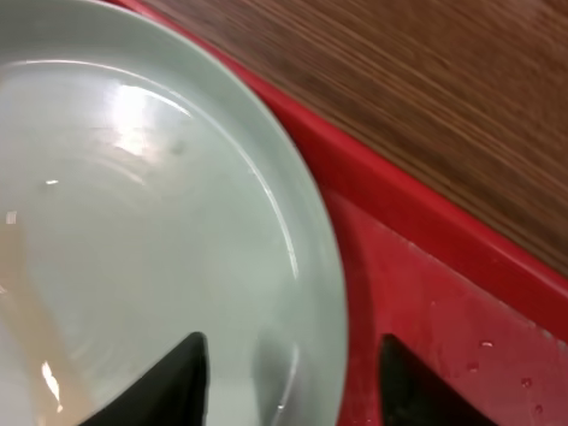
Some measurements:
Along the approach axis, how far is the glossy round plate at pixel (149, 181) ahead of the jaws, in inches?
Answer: Roughly 2 inches
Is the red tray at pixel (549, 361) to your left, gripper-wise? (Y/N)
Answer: N
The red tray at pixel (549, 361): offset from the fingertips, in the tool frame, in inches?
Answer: Right: 3 inches, then down: 1 inch, then forward: 1 inch
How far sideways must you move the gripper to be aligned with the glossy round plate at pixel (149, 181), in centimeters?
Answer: Left: 5 centimeters
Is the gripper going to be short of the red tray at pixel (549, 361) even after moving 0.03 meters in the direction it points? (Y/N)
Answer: N
